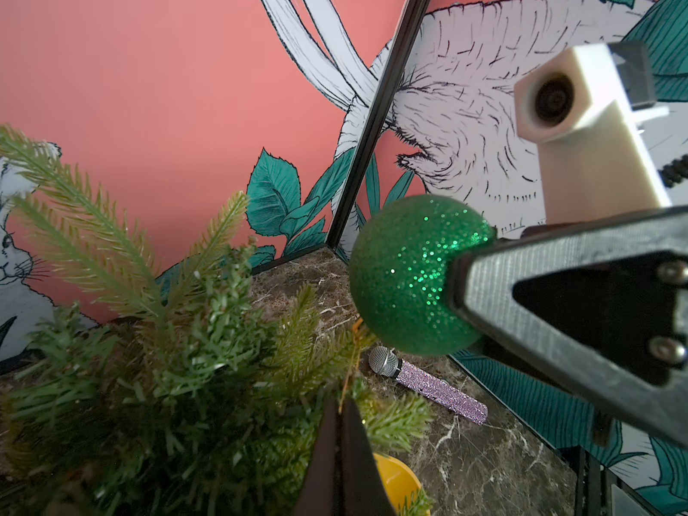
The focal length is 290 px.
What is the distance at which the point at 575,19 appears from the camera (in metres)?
0.447

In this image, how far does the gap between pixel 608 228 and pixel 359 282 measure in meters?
0.069

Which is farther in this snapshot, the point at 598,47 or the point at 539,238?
the point at 598,47

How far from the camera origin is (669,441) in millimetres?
74

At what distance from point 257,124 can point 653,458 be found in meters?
0.909

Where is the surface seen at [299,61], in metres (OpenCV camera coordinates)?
(-0.077, -0.323, 0.498)

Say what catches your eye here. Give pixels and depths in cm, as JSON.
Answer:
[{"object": "green ball", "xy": [408, 275], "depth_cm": 8.4}]

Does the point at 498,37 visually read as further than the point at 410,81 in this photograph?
No

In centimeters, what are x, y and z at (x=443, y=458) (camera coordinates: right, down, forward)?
(16.9, 31.9, 50.3)

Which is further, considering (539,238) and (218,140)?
(218,140)

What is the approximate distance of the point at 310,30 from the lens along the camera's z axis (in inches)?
18.88

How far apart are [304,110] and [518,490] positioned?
74.4 cm

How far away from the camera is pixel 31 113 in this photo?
0.295 m

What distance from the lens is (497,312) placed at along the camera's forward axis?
0.073 metres

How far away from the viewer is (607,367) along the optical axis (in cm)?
7.4

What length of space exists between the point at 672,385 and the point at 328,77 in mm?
616

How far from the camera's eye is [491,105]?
0.554 meters

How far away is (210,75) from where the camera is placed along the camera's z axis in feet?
1.327
